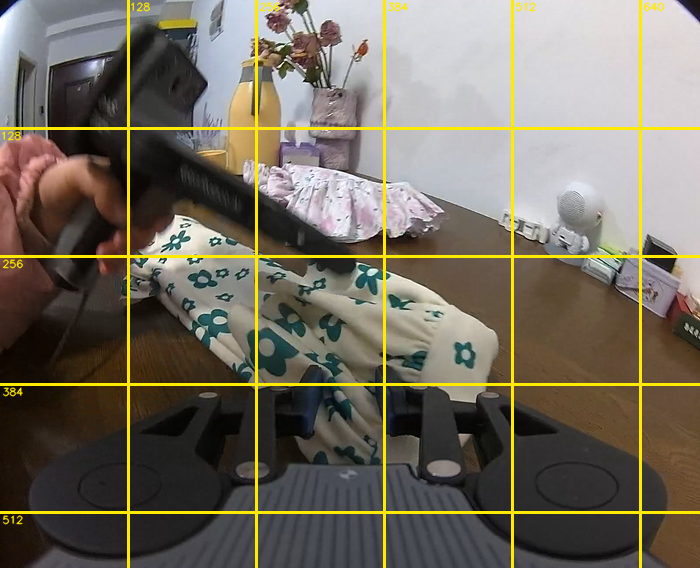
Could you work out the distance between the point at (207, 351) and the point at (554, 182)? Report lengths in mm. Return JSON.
{"answer_mm": 601}
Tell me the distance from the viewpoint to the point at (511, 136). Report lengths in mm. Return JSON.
{"answer_mm": 532}
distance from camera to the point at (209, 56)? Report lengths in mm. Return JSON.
{"answer_mm": 1881}
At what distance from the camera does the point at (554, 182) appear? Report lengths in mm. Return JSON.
{"answer_mm": 488}
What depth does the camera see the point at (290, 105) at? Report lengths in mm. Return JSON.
{"answer_mm": 1104}
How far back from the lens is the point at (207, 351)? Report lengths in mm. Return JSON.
{"answer_mm": 220}
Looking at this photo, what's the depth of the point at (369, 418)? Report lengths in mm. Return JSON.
{"answer_mm": 126}
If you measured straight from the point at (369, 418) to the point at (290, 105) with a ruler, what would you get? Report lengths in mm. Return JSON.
{"answer_mm": 1281}
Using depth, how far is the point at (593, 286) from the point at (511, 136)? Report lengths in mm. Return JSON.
{"answer_mm": 336}
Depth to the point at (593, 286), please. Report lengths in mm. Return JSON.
{"answer_mm": 381}
